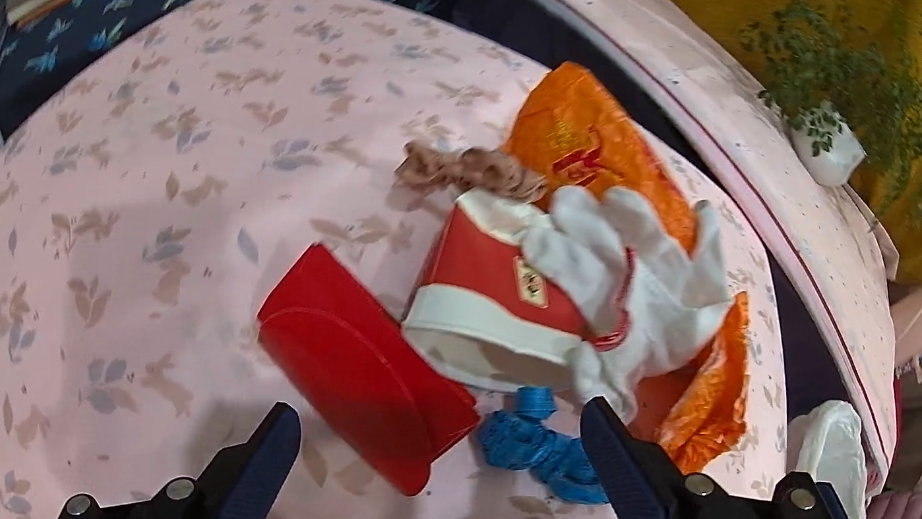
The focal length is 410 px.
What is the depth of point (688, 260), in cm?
17.2
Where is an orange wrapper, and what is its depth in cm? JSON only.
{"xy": [587, 140], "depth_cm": 18.7}
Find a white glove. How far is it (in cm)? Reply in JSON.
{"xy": [641, 272], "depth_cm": 17.2}
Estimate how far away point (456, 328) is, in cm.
14.7
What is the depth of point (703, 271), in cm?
16.8
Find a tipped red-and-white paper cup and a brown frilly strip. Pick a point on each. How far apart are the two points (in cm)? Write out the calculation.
Tipped red-and-white paper cup: pixel (482, 284), depth ~ 16.6 cm
Brown frilly strip: pixel (469, 168), depth ~ 18.2 cm
Gap across the image ~ 5.4 cm
Depth gap = 18.2 - 16.6 = 1.6 cm
Distance = sqrt(gap across the image**2 + depth gap**2) = sqrt(5.4**2 + 1.6**2) = 5.6 cm
